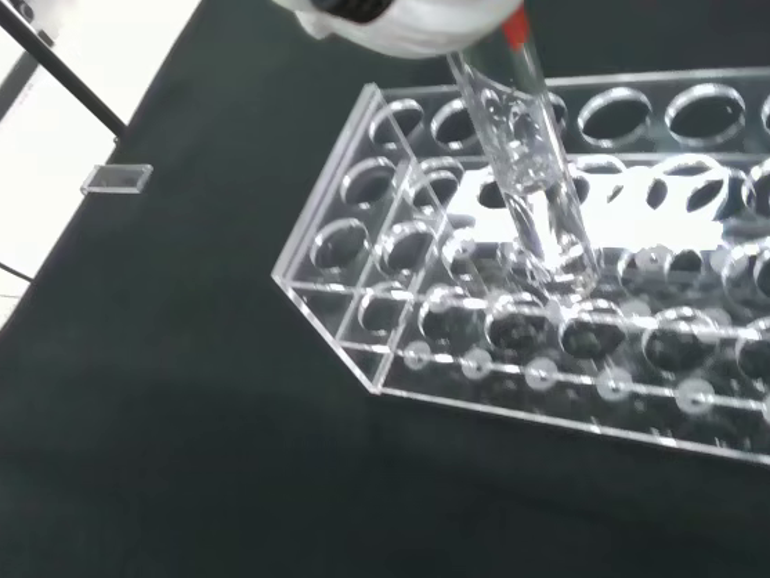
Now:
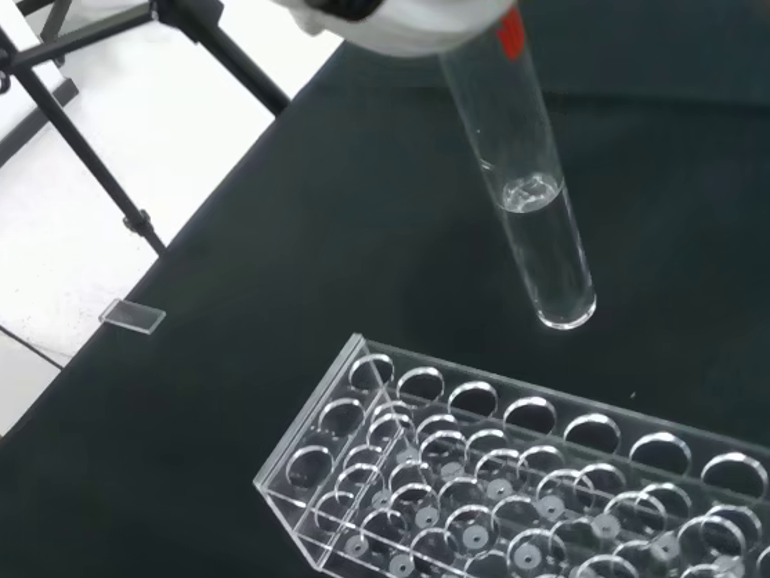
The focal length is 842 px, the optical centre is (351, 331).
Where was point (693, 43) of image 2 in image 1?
out of view
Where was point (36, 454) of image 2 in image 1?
[35, 341]
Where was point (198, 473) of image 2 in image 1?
[218, 320]
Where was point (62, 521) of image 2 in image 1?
[75, 404]
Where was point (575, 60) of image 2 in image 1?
out of view
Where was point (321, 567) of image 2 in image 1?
[380, 387]
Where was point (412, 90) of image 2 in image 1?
out of view
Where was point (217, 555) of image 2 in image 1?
[255, 400]
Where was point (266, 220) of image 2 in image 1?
[247, 41]
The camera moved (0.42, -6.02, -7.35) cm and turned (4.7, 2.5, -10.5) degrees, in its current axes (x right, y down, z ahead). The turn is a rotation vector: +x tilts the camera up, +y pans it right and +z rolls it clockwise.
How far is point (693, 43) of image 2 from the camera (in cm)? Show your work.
In image 1: out of view, so can't triangulate
Estimated depth ≈ 55.6 cm
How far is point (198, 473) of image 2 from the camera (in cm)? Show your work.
In image 1: (218, 320)
Lens distortion: small
Corrected for the turn = (218, 320) rotated by (-4.7, -2.5, 10.5) degrees = (178, 361)
Disparity in y = 361 − 473 = -112 px
Pixels from centre = 361 − 331 = 30 px
Depth = (focal length × move down − pixels from centre × move ahead) / disparity = (842 × (-6.02) − 30 × (-7.35)) / (-112) = (-5068.84 − (-220.5)) / (-112) = -4848.34 / (-112) = 43.3 cm
